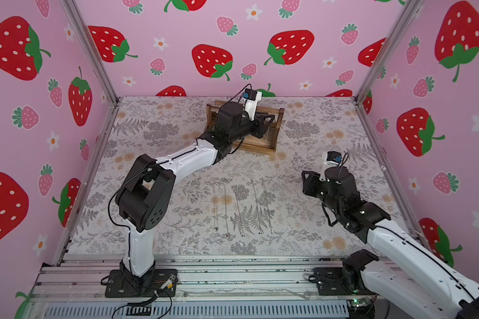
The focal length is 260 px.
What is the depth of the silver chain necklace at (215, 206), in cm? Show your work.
Real span: about 16.4 cm
Endpoints: (215, 183), (215, 230)
Span in pixels = 230 - 183 = 47 px
Distance = focal length * real span / span in pixels = 260 * 16.4 / 47 = 90.7 cm
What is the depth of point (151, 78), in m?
1.182
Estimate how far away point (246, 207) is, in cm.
90.2
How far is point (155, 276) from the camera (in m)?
0.758
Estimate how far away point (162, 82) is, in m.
1.182
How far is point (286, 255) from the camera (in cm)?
81.3
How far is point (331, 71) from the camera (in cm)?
116.2
